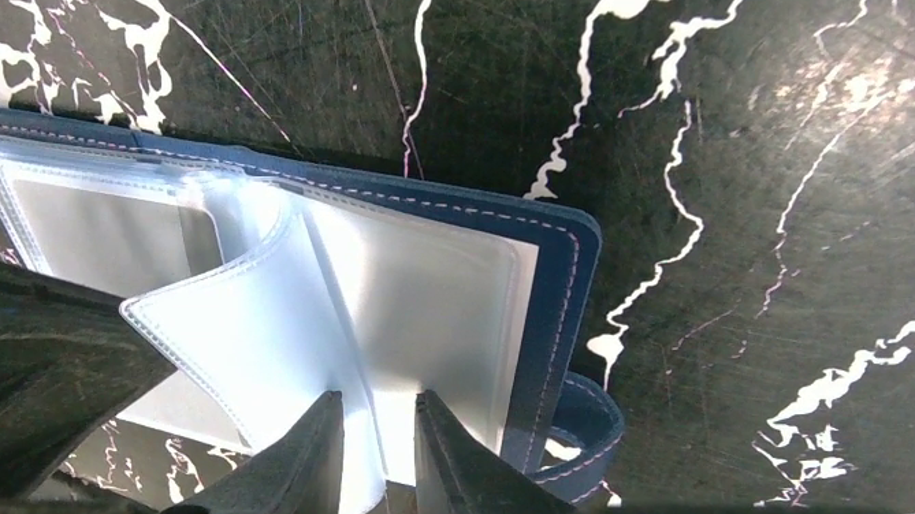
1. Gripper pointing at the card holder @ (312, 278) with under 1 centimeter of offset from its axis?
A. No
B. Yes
A
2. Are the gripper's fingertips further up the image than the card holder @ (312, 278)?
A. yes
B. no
B
